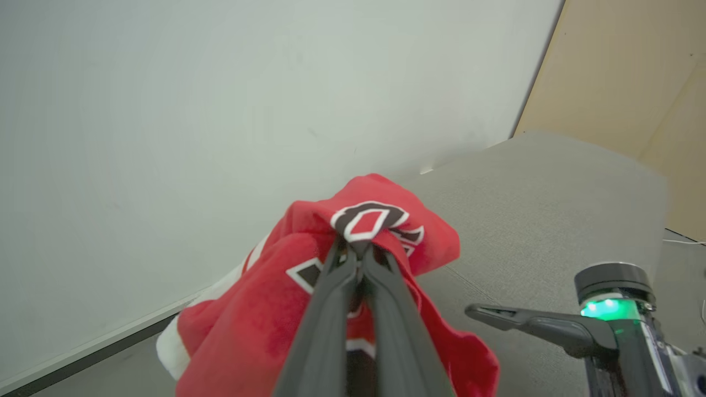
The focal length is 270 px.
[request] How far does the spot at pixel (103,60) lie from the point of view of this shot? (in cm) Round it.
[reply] 38 cm
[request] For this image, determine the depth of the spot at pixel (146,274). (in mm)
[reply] 575 mm
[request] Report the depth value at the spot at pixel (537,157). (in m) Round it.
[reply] 0.86 m
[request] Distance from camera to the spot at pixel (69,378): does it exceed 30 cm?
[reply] yes
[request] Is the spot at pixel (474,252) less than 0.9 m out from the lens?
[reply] yes
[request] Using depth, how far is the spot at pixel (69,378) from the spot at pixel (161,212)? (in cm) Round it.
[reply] 46 cm
